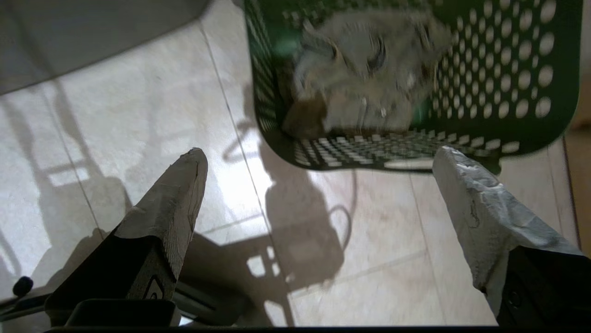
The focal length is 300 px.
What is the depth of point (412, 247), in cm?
67.0
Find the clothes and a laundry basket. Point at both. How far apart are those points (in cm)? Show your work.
Clothes: at (364, 69), depth ≈ 53.1 cm
Laundry basket: at (508, 69), depth ≈ 42.9 cm
Offset across the image ≈ 18.8 cm
Depth offset = 53.1 - 42.9 = 10.2 cm
Distance = √(offset across the image² + depth offset²) = √(18.8² + 10.2²) = 21.4 cm
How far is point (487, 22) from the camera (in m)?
0.454
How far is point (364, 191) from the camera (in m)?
0.654
